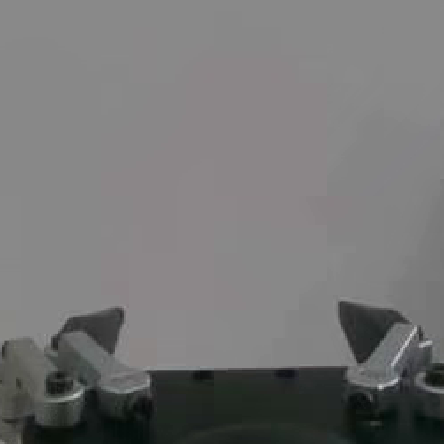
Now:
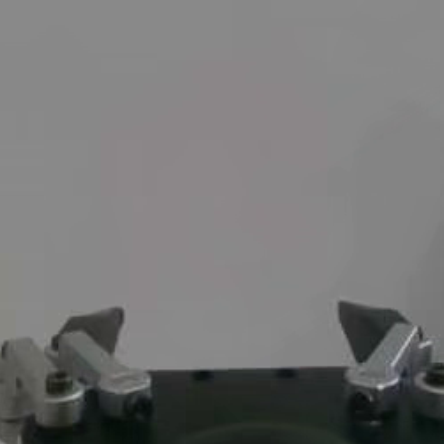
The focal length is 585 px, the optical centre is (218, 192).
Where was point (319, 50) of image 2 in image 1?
[296, 64]
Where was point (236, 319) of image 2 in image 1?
[217, 332]
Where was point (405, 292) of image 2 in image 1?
[391, 297]
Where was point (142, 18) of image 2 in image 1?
[119, 35]
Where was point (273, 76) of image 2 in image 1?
[251, 91]
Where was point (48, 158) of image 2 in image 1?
[27, 176]
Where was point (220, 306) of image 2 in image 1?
[201, 320]
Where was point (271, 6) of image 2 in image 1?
[248, 21]
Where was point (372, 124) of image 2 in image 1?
[350, 136]
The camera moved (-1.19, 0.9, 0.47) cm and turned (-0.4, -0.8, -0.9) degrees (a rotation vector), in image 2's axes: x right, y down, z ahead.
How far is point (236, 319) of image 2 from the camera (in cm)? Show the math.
Match in image 1: (217, 332)
Lens distortion: small
Corrected for the turn = (217, 332) rotated by (0.4, 0.8, 0.9) degrees = (223, 328)
Parallax in x = 223 - 236 = -13 px
Pixels from centre = 223 - 218 = 5 px
Depth = (focal length · move right - pixels from centre · move ahead) / parallax = (585 · (-1.19) - 5 · 0.47) / (-13) = (-696.15 - 2.35) / (-13) = -698.5 / (-13) = 53.7 cm
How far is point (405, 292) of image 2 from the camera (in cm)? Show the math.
Match in image 1: (391, 297)
Lens distortion: small
Corrected for the turn = (391, 297) rotated by (0.4, 0.8, 0.9) degrees = (398, 296)
Parallax in x = 398 - 405 = -7 px, too small to triangulate
Depth ≈ 58.8 cm
